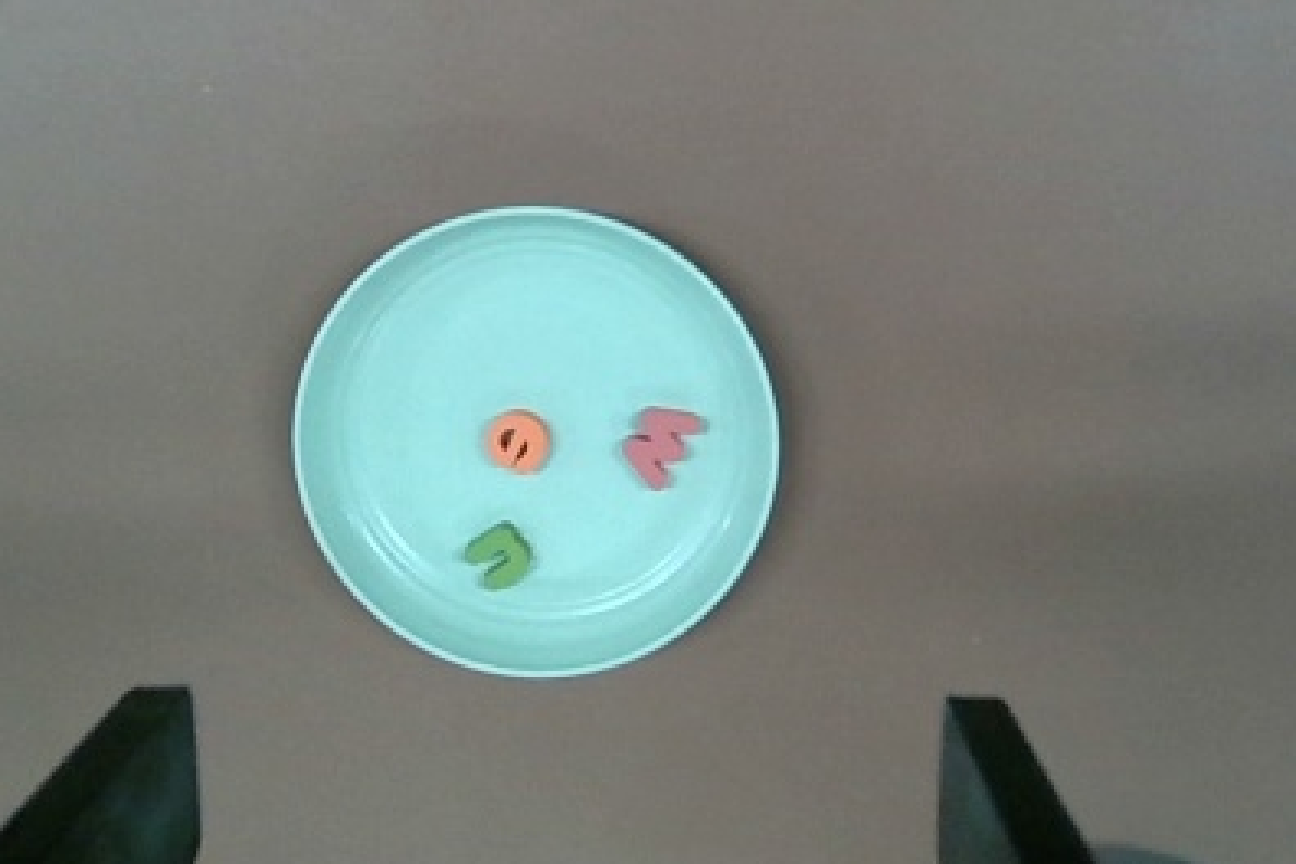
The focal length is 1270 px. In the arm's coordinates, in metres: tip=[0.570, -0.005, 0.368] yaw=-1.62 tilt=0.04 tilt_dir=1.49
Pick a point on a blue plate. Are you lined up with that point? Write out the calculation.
Blue plate: at (564, 315)
Where the gripper would land: (664, 309)
Error right in the image ≈ -0.041 m
Error up in the image ≈ -0.003 m
Image right, in the arm's axes = (cos(yaw), sin(yaw)) = (cos(-1.62), sin(-1.62)) = (-0.049, -0.999)
Image up, in the arm's axes = (-sin(yaw), cos(yaw)) = (0.999, -0.049)
Move = error right * image right + error up * image up = -0.041 * (-0.049, -0.999) + (-0.003) * (0.999, -0.049) = (-0.001, 0.041) m
Target = tip + move = (0.570, -0.005) + (-0.001, 0.041) = (0.569, 0.036) m
Length of the move = sqrt((-0.001)^2 + 0.041^2) = 0.041 m
Lined up (within 0.02 m)? 0.041 >= 0.02, so no
